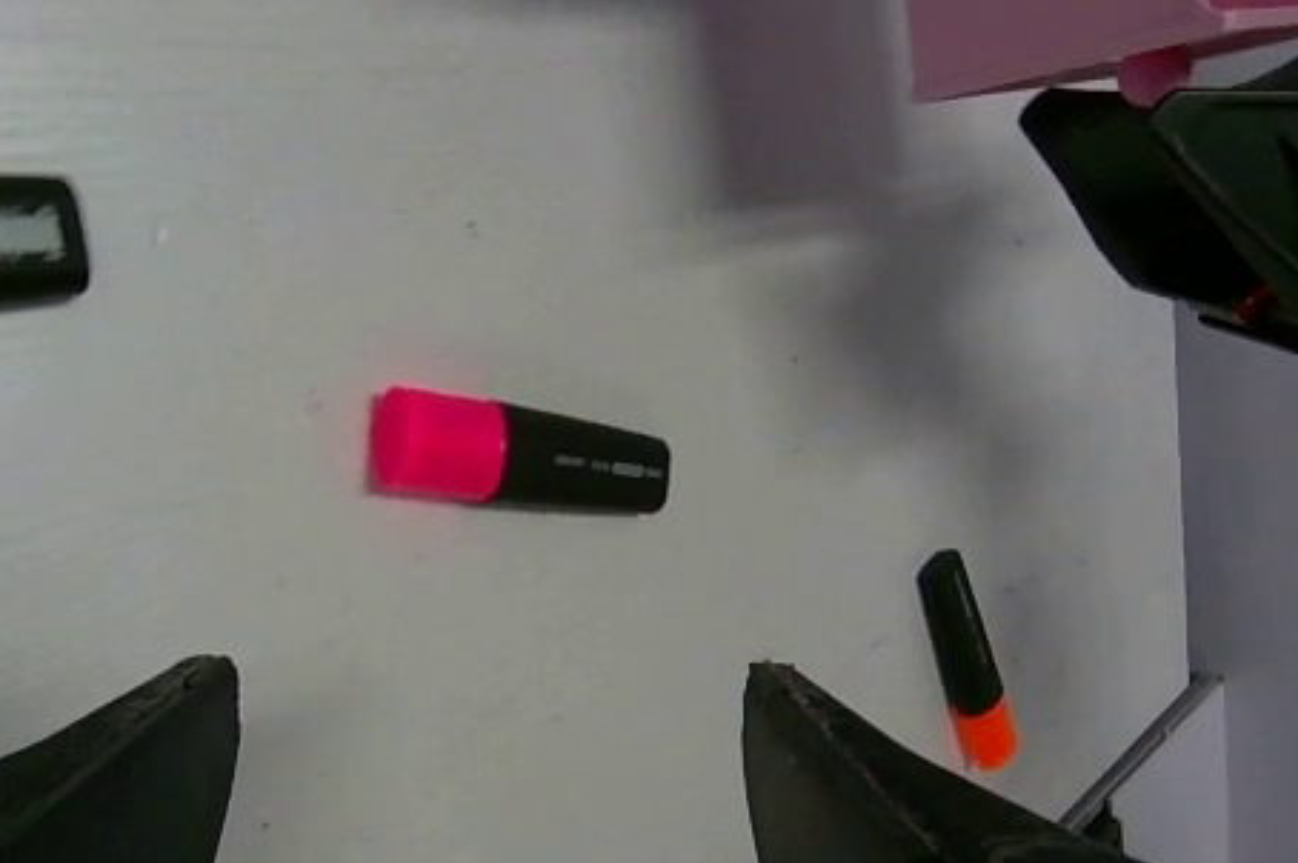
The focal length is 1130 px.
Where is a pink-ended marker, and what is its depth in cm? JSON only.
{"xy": [441, 447], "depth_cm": 28.3}
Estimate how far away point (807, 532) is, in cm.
42.0
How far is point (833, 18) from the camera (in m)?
0.411
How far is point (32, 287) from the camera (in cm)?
22.1
